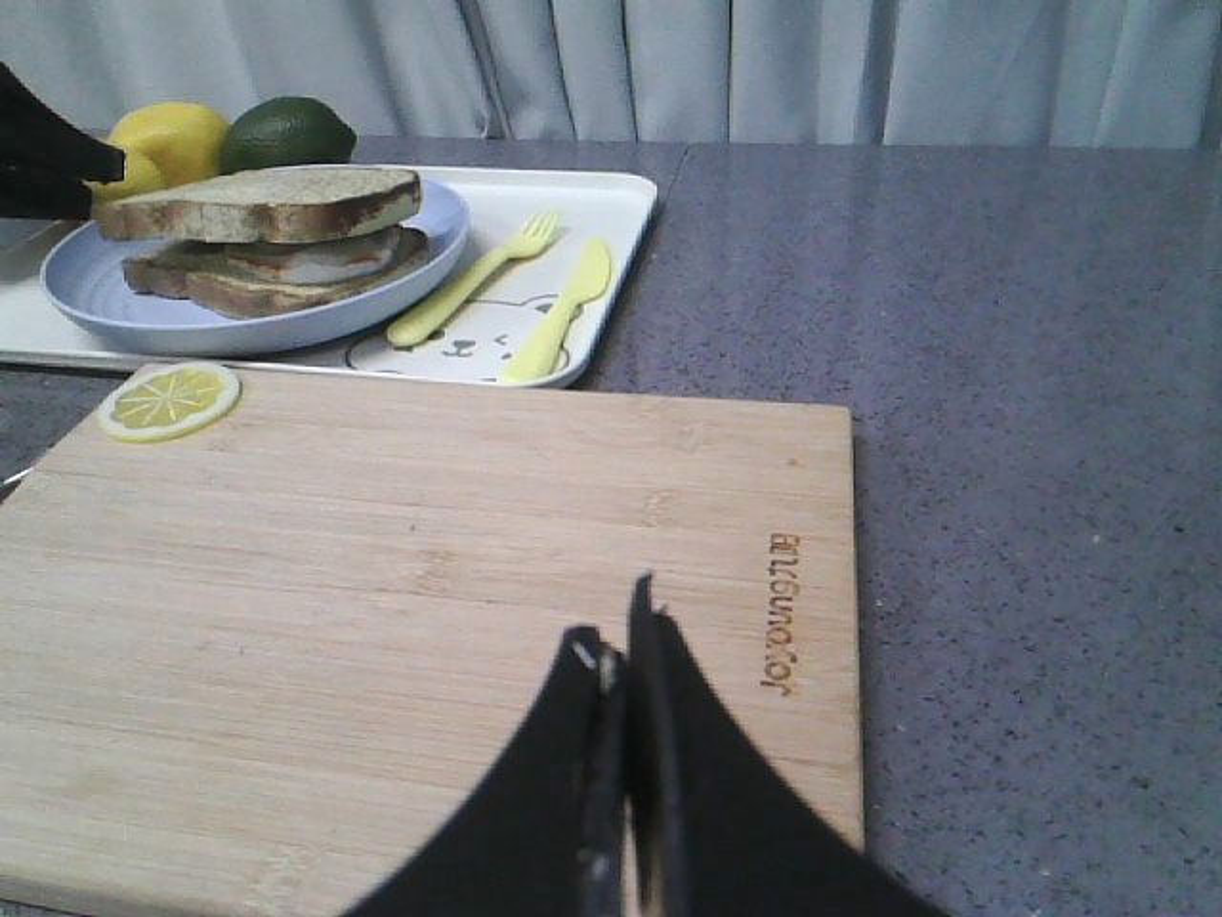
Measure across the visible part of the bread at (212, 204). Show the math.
Real size: about 16.4 cm
Opposite edges: (100, 204), (419, 204)
Apparent size = 419 - 100 = 319 px
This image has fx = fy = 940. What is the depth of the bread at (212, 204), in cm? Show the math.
Distance from the camera = focal length * real size / apparent size = 940 * 16.4 / 319 = 48.3 cm
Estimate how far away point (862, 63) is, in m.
0.651
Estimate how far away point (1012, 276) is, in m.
0.512
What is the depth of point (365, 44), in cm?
72.6
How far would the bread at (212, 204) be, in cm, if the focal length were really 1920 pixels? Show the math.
Distance from the camera = focal length * real size / apparent size = 1920 * 16.4 / 319 = 98.7 cm
